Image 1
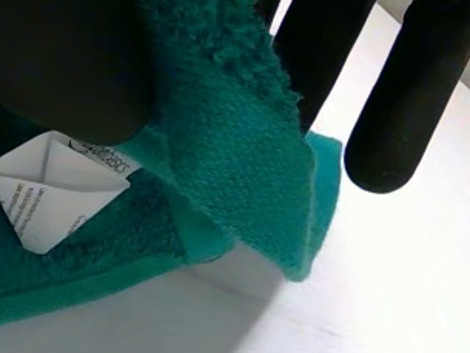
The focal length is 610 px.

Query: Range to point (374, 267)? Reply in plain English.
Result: 28.6cm from the camera.
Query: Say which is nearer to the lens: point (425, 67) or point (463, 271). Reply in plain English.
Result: Point (425, 67) is the nearer one.
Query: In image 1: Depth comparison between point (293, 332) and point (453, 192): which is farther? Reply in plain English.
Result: Point (453, 192) is deeper.
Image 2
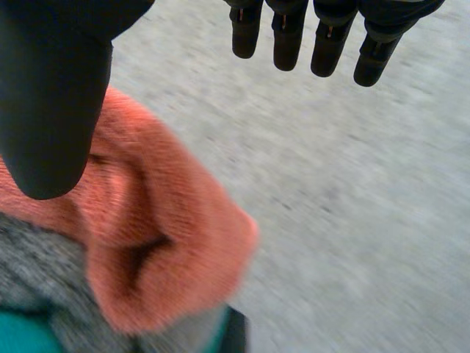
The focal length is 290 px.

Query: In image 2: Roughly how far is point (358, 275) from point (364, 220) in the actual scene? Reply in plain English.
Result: Roughly 10.1cm in a straight line.
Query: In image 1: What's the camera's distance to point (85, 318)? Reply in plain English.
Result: Roughly 17.7cm from the viewpoint.
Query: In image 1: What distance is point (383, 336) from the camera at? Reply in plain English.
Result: About 25.5cm from the camera.
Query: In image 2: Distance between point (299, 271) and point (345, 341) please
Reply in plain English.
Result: That's roughly 15.0cm.
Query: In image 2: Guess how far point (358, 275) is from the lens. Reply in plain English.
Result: Roughly 52.5cm.
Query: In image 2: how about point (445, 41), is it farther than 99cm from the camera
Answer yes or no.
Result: No
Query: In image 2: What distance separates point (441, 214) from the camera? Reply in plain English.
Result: Point (441, 214) sits about 52.0cm away.
